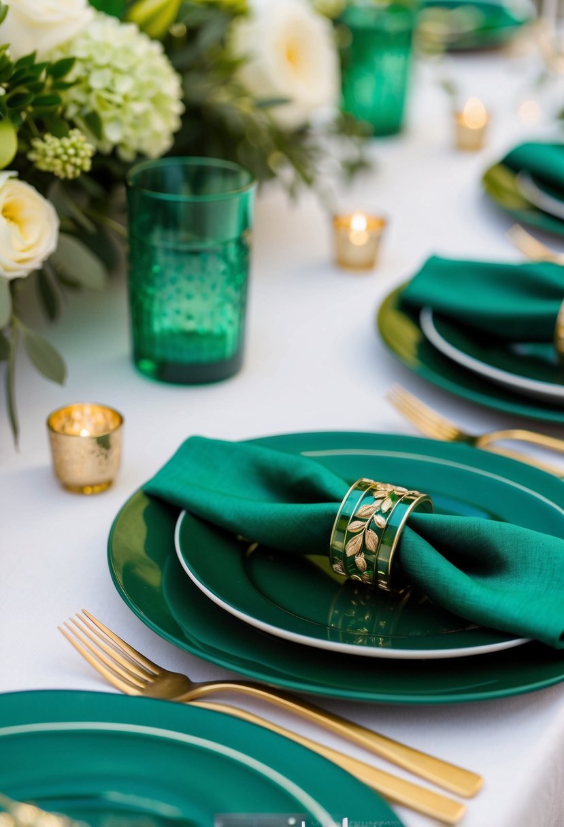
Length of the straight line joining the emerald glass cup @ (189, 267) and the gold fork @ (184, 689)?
~30.6 centimeters
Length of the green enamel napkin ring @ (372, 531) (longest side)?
Estimated 4.4 centimeters.
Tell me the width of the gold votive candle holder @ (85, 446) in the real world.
Roughly 4.5 centimeters.
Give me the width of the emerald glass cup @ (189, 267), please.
Approximately 6.7 centimeters.
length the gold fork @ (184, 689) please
Somewhere around 18.0 centimeters.
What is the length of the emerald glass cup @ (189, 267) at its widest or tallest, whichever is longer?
12.8 centimeters.
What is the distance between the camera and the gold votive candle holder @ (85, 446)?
That's 73.2 centimeters.
